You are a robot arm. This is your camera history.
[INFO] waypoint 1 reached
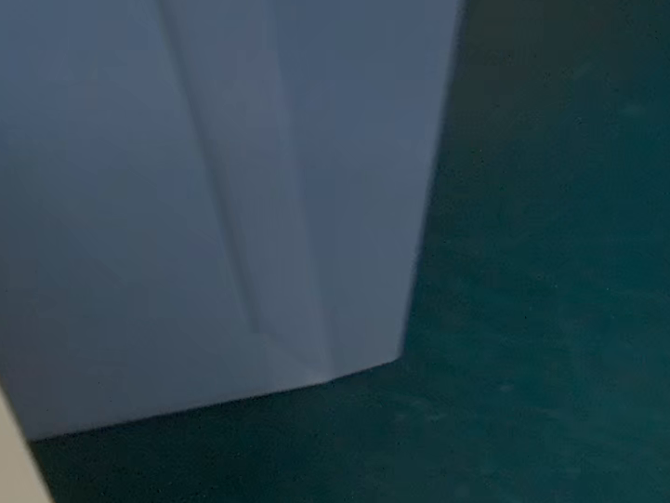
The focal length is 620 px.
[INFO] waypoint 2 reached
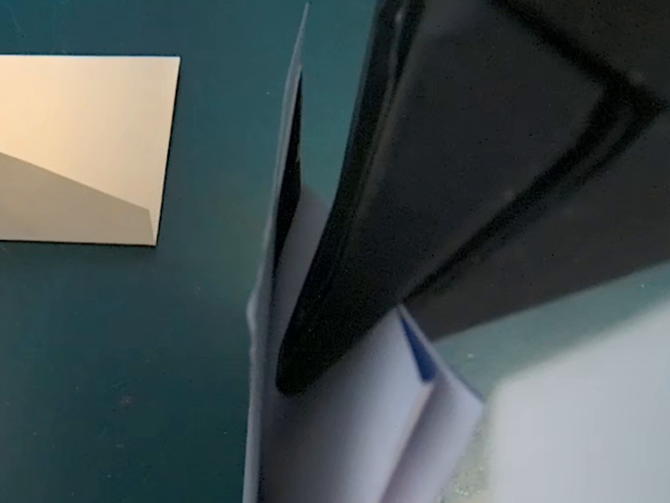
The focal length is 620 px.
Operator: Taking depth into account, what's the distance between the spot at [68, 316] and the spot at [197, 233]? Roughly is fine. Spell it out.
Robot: seven centimetres
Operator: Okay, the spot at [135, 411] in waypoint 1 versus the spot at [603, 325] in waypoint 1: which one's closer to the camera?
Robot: the spot at [135, 411] in waypoint 1
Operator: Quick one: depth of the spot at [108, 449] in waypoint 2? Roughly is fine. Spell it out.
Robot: twenty-three centimetres
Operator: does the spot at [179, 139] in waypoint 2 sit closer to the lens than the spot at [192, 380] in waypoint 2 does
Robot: no
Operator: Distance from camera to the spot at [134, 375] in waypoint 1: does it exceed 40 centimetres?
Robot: no
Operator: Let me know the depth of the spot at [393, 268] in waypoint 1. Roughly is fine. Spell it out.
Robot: seventeen centimetres
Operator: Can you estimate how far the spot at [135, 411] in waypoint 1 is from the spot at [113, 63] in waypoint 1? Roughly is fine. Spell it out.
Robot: eight centimetres
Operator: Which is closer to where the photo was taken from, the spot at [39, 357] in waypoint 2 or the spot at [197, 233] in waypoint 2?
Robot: the spot at [39, 357] in waypoint 2
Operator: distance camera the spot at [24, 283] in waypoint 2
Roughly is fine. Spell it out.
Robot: twenty-seven centimetres
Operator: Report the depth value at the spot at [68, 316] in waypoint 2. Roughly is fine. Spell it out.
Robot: twenty-six centimetres
